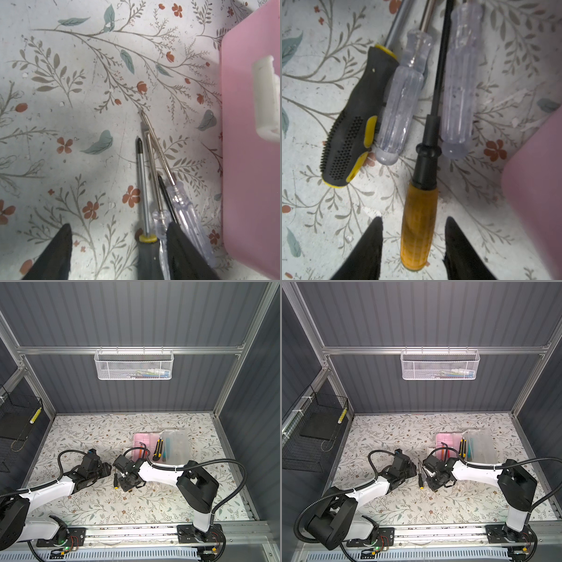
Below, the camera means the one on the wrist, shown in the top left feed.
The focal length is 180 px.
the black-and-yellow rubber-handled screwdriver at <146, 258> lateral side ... right
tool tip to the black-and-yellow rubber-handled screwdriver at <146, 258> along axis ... 0.7in
